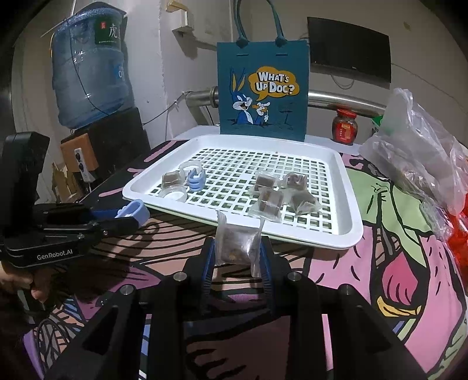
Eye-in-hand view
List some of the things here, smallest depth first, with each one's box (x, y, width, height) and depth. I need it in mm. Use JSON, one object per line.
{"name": "clear plastic bag", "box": [215, 211, 49, 66], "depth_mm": 125}
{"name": "clear plastic ring", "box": [158, 185, 29, 17], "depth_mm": 253}
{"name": "white plastic tray", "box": [123, 135, 240, 114], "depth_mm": 332}
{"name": "glass jar", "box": [332, 109, 26, 36], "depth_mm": 427}
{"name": "teal gift bag", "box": [217, 0, 92, 141], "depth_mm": 433}

